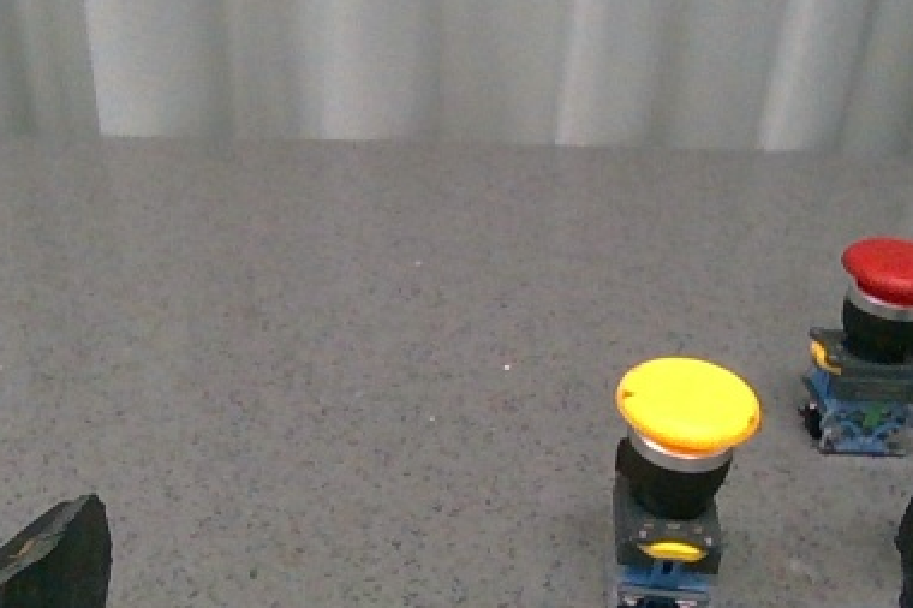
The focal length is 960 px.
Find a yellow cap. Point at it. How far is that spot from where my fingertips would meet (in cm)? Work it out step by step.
Where the fingertips would meet: pixel (484, 519), depth ≈ 10.2 cm
Yellow cap: pixel (685, 404), depth ≈ 26.3 cm
Forward = object depth - fingertip depth = 26.3 - 10.2 = 16.1 cm
Right of the fingertips ≈ 6.9 cm
Down from the fingertips ≈ 0.3 cm
Straight-line distance = √(forward² + right² + down²) = √(16.1² + 6.9² + 0.3²) = 17.5 cm
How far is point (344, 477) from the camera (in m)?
0.350
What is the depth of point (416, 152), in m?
0.652
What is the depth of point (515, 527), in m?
0.329
